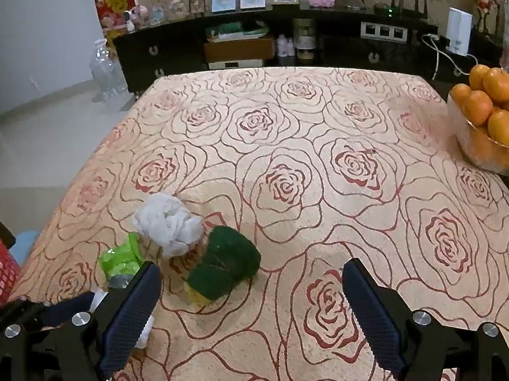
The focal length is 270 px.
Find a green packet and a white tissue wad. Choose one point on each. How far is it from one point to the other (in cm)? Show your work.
Green packet: pixel (123, 259), depth: about 22.4 cm
White tissue wad: pixel (162, 220), depth: about 22.0 cm
Difference in the image plane: about 5.7 cm
Depth difference = 22.4 - 22.0 = 0.4 cm
Total distance = sqrt(difference in the image plane^2 + depth difference^2) = sqrt(5.7^2 + 0.4^2) = 5.7 cm
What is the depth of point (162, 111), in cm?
46.5
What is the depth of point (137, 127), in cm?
43.6
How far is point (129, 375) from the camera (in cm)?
16.7
